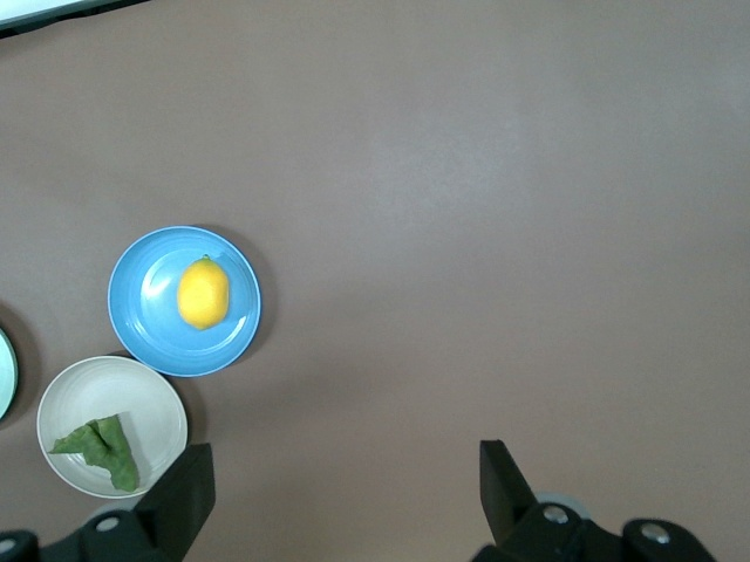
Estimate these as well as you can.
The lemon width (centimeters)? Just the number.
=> 6.0
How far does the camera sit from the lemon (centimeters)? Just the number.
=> 54.8
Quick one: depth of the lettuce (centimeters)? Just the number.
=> 59.6
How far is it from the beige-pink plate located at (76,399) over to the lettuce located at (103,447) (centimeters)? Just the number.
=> 7.9
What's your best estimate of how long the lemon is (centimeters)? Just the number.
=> 8.9
